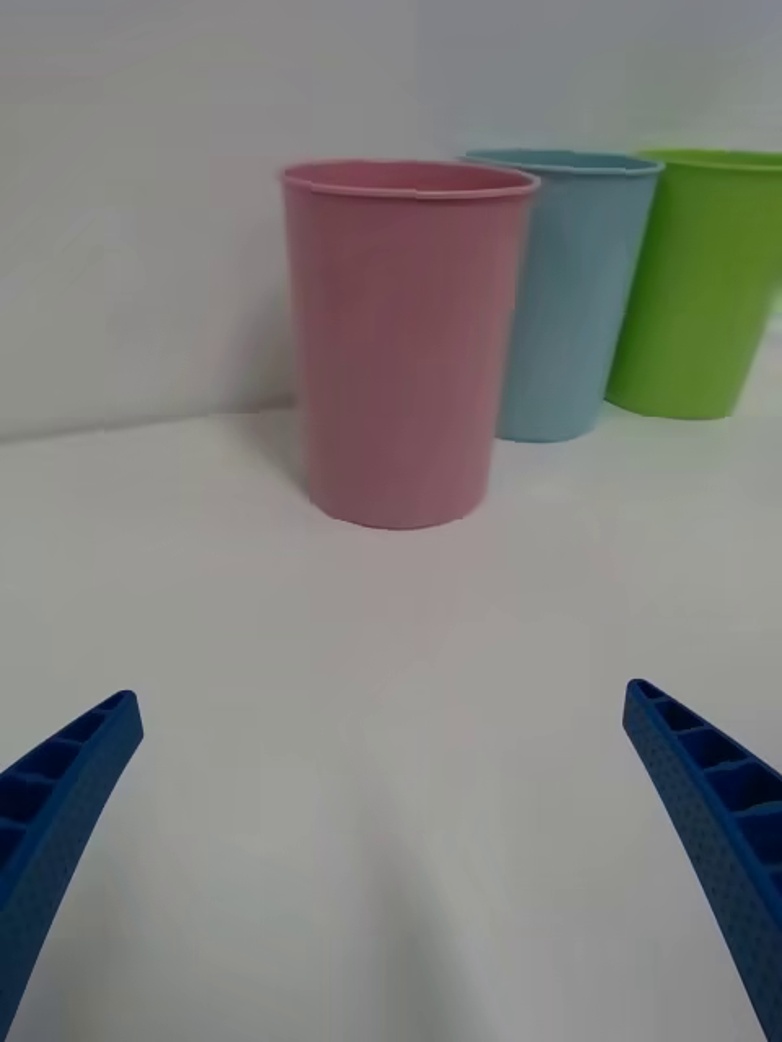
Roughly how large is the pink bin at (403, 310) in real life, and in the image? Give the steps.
Real span ≈ 26.6 cm
Opposite edges: (403, 528), (411, 162)
Apparent span = sqrt((411 - 403)^2 + (528 - 162)^2) = 366 px
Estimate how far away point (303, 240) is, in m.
0.38
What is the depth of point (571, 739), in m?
0.31
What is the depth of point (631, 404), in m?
0.65
